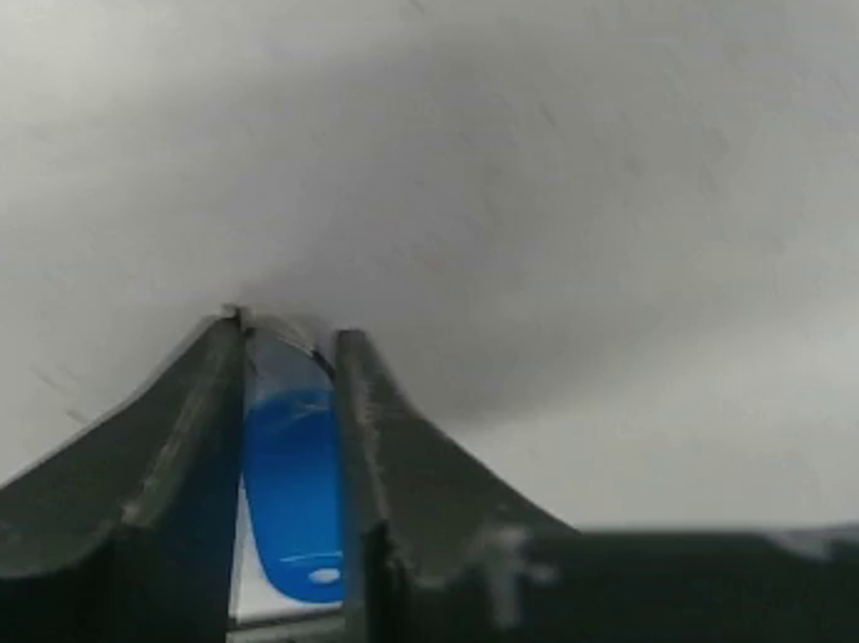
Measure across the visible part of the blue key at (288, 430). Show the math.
True size ≈ 4.4 cm
Edges: (283, 335), (298, 603)
Size in the image = √((298 - 283)² + (603 - 335)²) = 268 px
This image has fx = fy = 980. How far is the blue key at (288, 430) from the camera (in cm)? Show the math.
Distance from the camera = focal length · true size / size in the image = 980 · 4.4 / 268 = 16.1 cm
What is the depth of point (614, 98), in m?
0.141
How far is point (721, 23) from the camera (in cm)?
13.7
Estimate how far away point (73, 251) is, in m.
0.150
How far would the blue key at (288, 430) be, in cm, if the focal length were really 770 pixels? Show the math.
Distance from the camera = focal length · true size / size in the image = 770 · 4.4 / 268 = 12.6 cm
